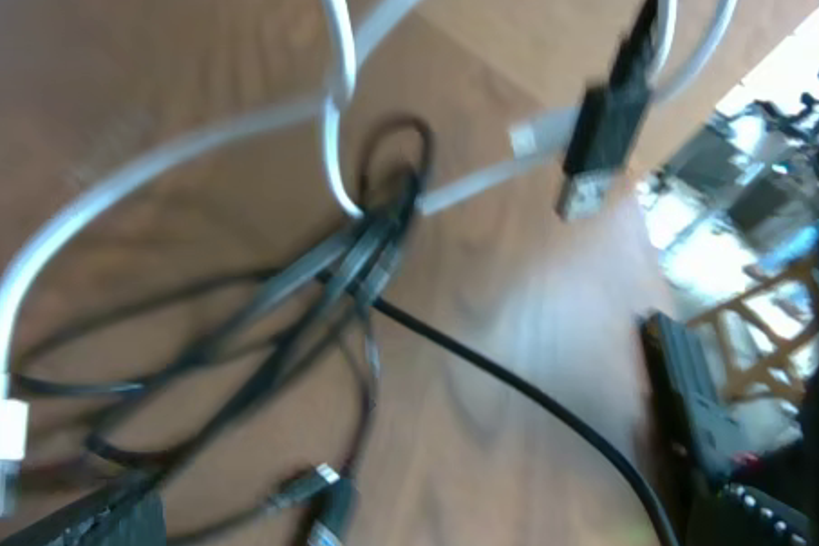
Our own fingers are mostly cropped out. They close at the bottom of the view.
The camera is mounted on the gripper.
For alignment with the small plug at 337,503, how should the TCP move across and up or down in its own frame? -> 42 millimeters left, 123 millimeters down.
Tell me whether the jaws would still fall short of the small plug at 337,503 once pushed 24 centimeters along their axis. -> Nope.
